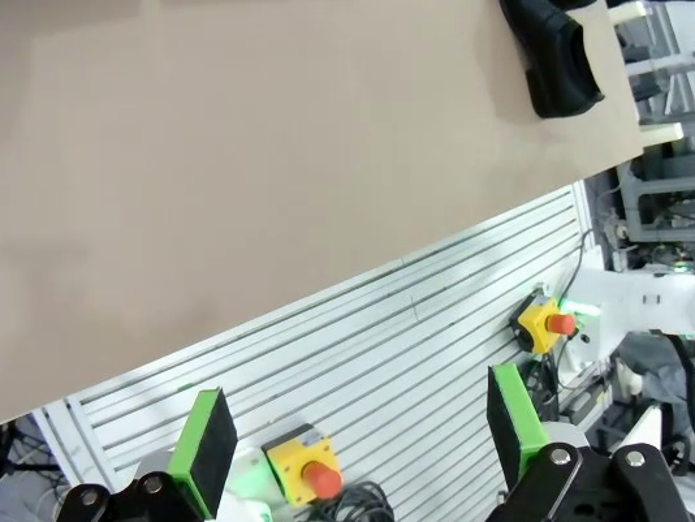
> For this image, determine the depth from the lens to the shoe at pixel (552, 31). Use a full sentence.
Seen from the camera, the shoe at pixel (552, 31) lies at a depth of 21.6 inches.
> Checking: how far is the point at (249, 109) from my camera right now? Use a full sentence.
From where the picture was taken, the point at (249, 109) is about 16.3 inches away.
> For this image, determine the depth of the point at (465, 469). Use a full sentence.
Measured from the camera, the point at (465, 469) is 30.5 inches away.
